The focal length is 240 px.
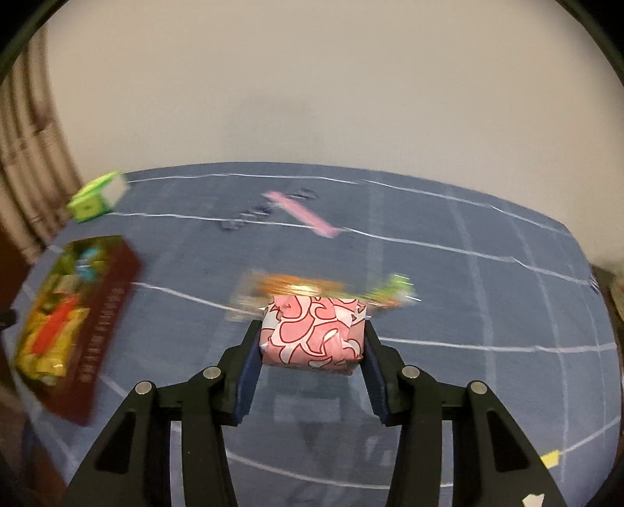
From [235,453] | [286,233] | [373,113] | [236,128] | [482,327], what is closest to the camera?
[235,453]

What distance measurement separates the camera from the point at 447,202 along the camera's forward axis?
32.1 cm

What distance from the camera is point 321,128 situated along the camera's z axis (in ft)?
1.168

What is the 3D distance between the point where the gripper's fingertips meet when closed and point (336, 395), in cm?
7.5

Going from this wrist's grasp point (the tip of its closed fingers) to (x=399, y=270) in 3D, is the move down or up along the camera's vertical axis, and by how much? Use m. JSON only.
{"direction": "up", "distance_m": 0.031}

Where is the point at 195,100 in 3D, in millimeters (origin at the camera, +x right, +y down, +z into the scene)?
(-225, -322, 350)

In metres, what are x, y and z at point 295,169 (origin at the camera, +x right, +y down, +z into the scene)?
(-0.026, -0.167, 0.395)

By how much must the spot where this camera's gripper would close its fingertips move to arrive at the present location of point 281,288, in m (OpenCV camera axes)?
(-0.026, -0.016, 0.075)

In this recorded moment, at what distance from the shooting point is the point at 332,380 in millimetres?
173

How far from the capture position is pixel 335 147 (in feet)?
1.226

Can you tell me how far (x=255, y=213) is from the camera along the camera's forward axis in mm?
316

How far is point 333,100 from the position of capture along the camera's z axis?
31.6cm

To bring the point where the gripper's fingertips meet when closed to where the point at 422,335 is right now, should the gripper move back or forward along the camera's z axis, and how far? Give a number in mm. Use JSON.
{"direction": "forward", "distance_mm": 63}

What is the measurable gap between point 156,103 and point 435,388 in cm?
62.2

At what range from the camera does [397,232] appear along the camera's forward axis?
279 millimetres

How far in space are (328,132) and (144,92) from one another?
1.448ft

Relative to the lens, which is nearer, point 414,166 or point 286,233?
point 286,233

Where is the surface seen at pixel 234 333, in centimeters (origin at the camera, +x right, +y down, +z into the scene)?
(-6.8, 6.2, 20.3)

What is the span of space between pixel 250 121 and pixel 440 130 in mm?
325

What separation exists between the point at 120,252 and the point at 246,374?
256 millimetres

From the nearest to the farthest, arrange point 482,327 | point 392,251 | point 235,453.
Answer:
1. point 235,453
2. point 482,327
3. point 392,251

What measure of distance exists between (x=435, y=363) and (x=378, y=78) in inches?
14.88

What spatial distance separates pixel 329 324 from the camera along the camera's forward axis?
105mm

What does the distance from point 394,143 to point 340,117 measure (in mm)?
99

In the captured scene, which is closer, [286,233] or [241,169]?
[286,233]

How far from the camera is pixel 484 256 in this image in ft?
0.812

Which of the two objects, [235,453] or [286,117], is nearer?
[235,453]
